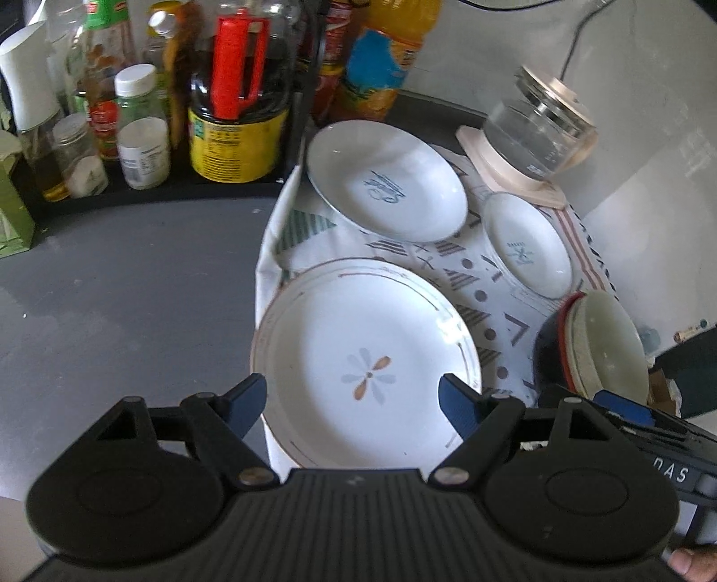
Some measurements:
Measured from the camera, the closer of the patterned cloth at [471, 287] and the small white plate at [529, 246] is the patterned cloth.
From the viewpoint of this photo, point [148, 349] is 9.8 inches away.
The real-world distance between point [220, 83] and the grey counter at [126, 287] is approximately 7.9 inches.
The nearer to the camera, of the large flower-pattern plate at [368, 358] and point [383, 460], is point [383, 460].
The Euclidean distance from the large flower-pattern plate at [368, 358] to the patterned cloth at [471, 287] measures 6.5 inches.
